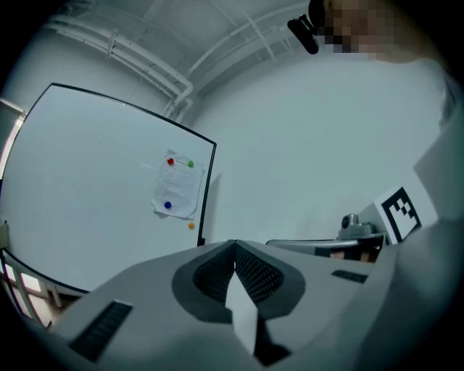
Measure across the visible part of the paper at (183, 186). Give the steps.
Actual size ≈ 20.0 cm
Edge pixels: (158, 180), (199, 191)
Apparent size = √((199 - 158)² + (191 - 180)²) = 42 px
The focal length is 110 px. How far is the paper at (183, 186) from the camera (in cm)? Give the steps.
Depth = focal length × actual size / apparent size = 110 × 20.0 / 42 = 52.4 cm
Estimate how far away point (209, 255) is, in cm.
7.5
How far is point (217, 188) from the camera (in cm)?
80.3
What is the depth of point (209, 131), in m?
1.153
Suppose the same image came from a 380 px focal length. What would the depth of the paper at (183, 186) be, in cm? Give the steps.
Depth = focal length × actual size / apparent size = 380 × 20.0 / 42 = 181.0 cm
